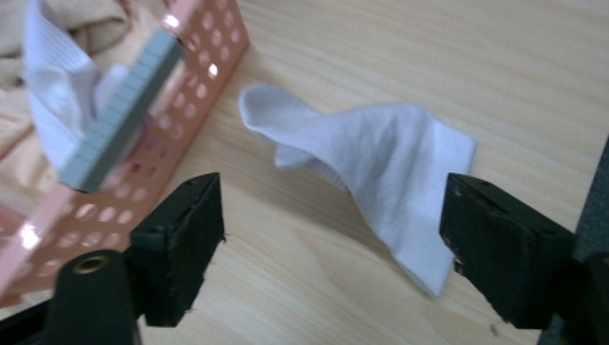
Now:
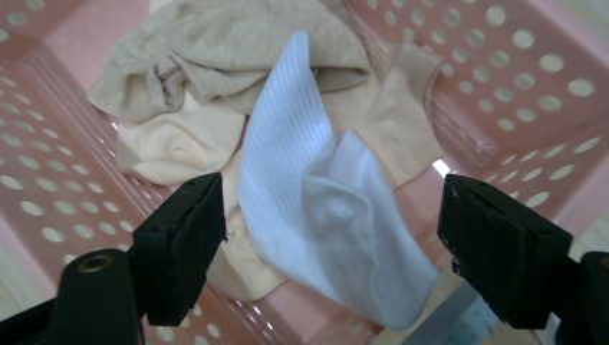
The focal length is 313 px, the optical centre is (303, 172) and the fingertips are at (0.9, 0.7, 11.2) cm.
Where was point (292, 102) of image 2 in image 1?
[47, 49]
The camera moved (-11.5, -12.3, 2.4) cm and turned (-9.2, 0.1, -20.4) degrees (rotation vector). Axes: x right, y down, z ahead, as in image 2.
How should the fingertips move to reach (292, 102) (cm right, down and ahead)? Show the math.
Match in image 1: (47, 49)
Lens distortion: small
With the camera's turn undone = (47, 49) rotated by (9.2, -0.1, 20.4) degrees = (93, -107)
Disparity in y = -107 - 102 = -209 px
Pixels from centre = -107 - 172 = -279 px
Depth = (focal length * move down - pixels from centre * move ahead) / disparity = (313 * (-12.3) - (-279) * 2.4) / (-209) = (-3849.9 - (-669.6)) / (-209) = -3180.3 / (-209) = 15.2 cm
Right of the camera = (x - centre x) * depth / focal length = (292 - 303) * 15.2 / 313 = -0.5 cm
Down from the camera = (y - centre y) * depth / focal length = (102 - 172) * 15.2 / 313 = -3.4 cm
Offset = (right, down, depth) - fingertips = (-0.5, -3.4, 15.2) - (0.9, 0.7, 11.2) = (-1.4, -4.1, 4.0) cm
Between the fingers? no
